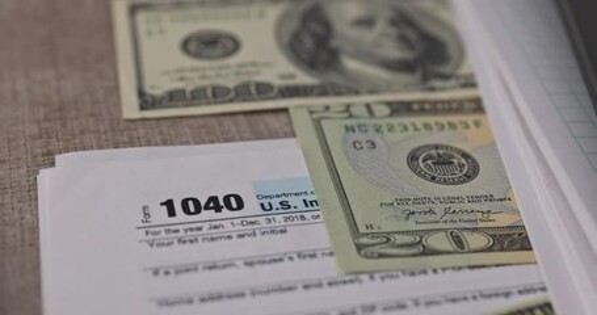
What's the z-distance of the green serial number on bill at (x=412, y=126) from the camera, in centimetres? Roughly is fine. Answer in JSON.
Answer: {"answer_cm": 33}
Estimate depth: the banknote seal at (x=442, y=164). (Unit: centimetres) Roughly is fine. Answer in JSON.
Answer: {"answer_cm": 31}
I'd like the distance from the camera to the spot at pixel (x=525, y=30). (Unit: centimetres) Roughly is fine. Answer in JSON.
Answer: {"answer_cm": 35}
camera to the spot at pixel (x=180, y=167) distance pls
(Unit: centimetres) Roughly is fine. Answer in JSON.
Answer: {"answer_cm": 31}
Please report the distance between the lens and the spot at pixel (x=112, y=164). (Unit: centimetres) Roughly is fine. Answer in JSON.
Answer: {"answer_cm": 30}
Along the viewing direction, how far away is the spot at pixel (x=343, y=114), in centimetres? Roughly is fine. Answer in JSON.
Answer: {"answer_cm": 33}
Calculate the distance from the green serial number on bill at (x=412, y=126) to the spot at pixel (x=180, y=167). (Unit: centimetres) Roughly is fine. Answer in JSON.
Answer: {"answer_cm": 6}
How far are the banknote seal at (x=442, y=164) and the spot at pixel (x=343, y=114) from each other, in centimetres? Roughly is fine. Answer in JSON.
Answer: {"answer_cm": 3}
